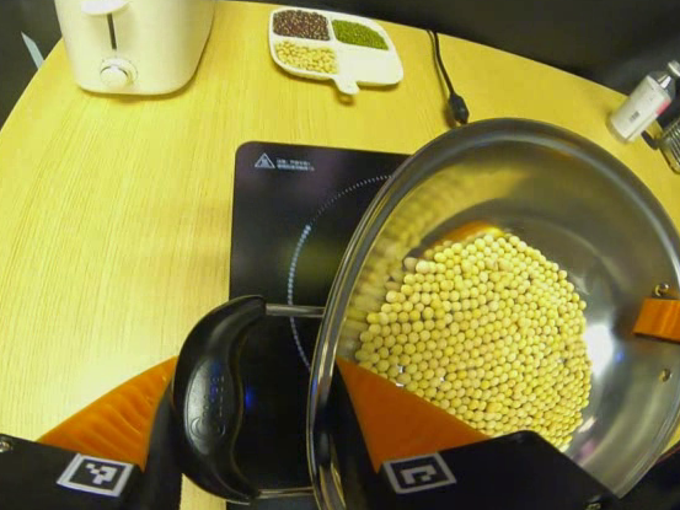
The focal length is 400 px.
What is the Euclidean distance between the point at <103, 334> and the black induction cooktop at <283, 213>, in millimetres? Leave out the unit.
135
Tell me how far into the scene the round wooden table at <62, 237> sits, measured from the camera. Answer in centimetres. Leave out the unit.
20.8
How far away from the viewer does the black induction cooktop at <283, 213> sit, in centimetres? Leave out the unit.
22.7
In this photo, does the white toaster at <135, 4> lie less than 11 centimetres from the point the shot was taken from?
nope
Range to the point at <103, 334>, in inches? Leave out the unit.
7.7
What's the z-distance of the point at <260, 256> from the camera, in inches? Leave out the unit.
8.3
